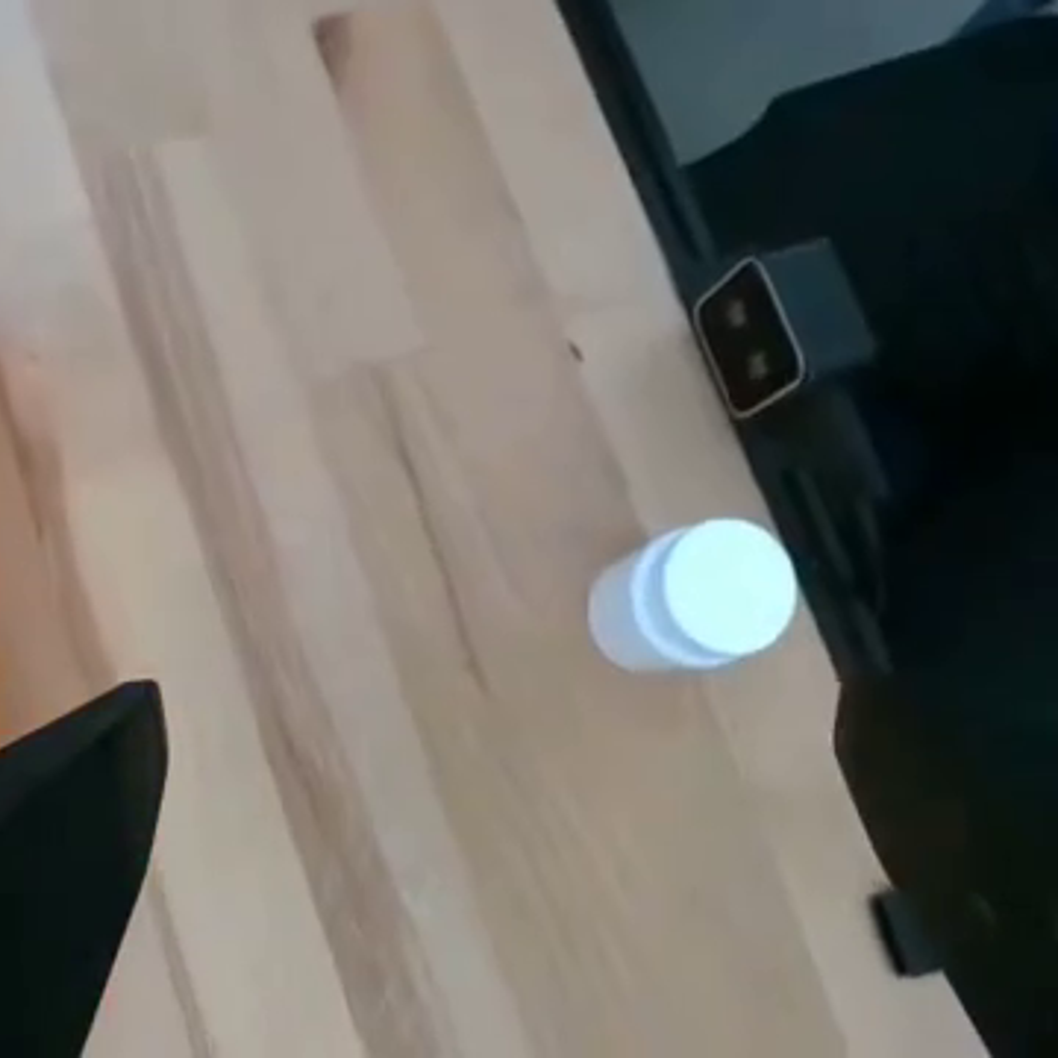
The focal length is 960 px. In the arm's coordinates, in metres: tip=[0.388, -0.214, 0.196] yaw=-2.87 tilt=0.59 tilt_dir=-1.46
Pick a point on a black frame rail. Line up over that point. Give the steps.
Black frame rail: pixel (768, 327)
Spot straight below the gripper: (374, 746)
Error right in the picture ≈ 0.113 m
Error up in the picture ≈ 0.121 m
Picture right, in the arm's axes = (cos(yaw), sin(yaw)) = (cos(-2.87), sin(-2.87)) = (-0.963, -0.268)
Picture up, in the arm's axes = (-sin(yaw), cos(yaw)) = (0.268, -0.963)
Move = error right × picture right + error up × picture up = 0.113 × (-0.963, -0.268) + 0.121 × (0.268, -0.963) = (-0.076, -0.147) m
New position = tip + move = (0.388, -0.214) + (-0.076, -0.147) = (0.312, -0.361) m
Distance to move = √((-0.076)² + (-0.147)²) = 0.165 m
Lined up before the move (within 0.02 m)? 0.165 ≥ 0.02, so no
